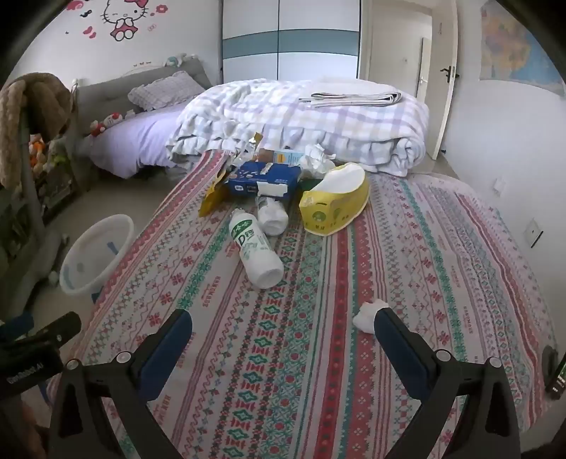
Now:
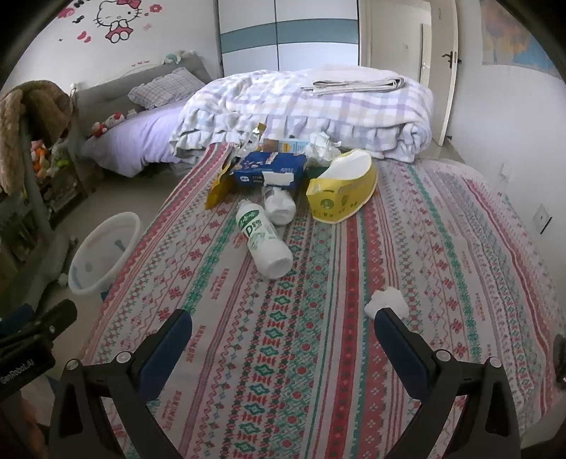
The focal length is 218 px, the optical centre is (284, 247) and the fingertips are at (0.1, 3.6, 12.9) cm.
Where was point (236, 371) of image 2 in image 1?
[225, 378]
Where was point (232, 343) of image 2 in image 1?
[222, 350]
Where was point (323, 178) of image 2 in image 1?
[316, 191]
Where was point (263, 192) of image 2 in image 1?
[257, 202]
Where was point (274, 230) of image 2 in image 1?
[266, 241]
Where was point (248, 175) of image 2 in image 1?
[242, 184]
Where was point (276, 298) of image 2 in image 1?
[266, 308]
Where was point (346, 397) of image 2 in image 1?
[334, 405]
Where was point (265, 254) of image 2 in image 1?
[256, 264]
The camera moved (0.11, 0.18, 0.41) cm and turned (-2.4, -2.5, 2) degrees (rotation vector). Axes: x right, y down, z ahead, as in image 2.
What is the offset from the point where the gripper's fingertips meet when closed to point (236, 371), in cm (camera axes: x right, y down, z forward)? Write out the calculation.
Match in image 1: (225, 378)
Lens distortion: too large to triangulate
Depth: about 15.8 cm
Right of the camera: about -4.1 cm
Down from the camera: about 10.4 cm
From the fingertips = (right, down, depth) - fingertips = (-4.1, 10.4, 15.8) - (0.1, 3.6, 12.9) = (-4.2, 6.8, 2.9) cm
Is that point where the fingertips would close? no
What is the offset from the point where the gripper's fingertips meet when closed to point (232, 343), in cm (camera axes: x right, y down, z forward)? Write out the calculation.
Match in image 1: (222, 350)
Lens distortion: too large to triangulate
Depth: about 17.6 cm
Right of the camera: about -4.6 cm
Down from the camera: about 8.5 cm
From the fingertips = (right, down, depth) - fingertips = (-4.6, 8.5, 17.6) - (0.1, 3.6, 12.9) = (-4.7, 4.9, 4.7) cm
Is that point where the fingertips would close? no
